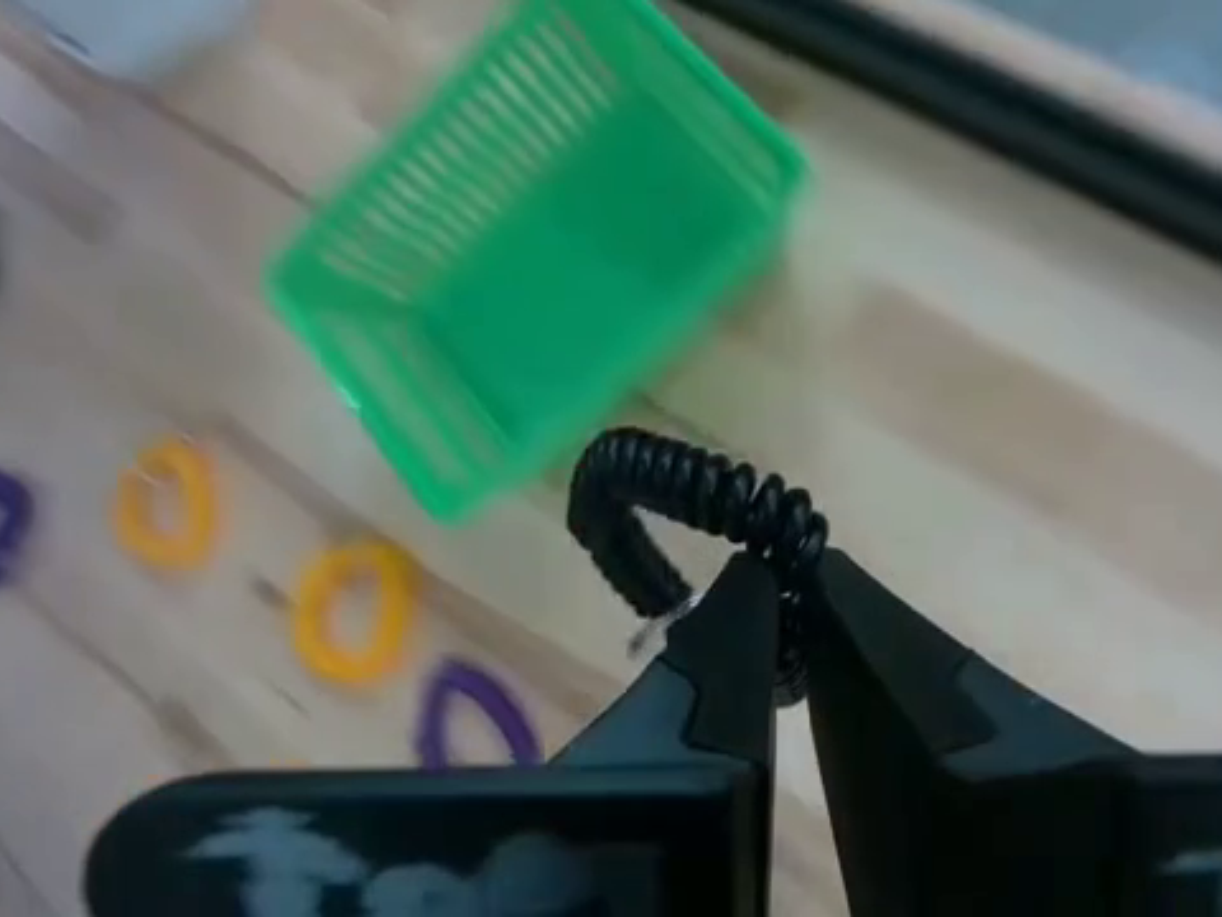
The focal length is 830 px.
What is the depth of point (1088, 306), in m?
0.264
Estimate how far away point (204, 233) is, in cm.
35.3
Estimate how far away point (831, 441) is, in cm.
28.0
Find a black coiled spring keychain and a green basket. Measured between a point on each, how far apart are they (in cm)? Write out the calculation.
Black coiled spring keychain: at (653, 472), depth ≈ 11.3 cm
Green basket: at (533, 245), depth ≈ 31.0 cm
Difference across the image ≈ 10.1 cm
Depth difference = 31.0 - 11.3 = 19.7 cm
Total distance = √(difference across the image² + depth difference²) = √(10.1² + 19.7²) = 22.1 cm
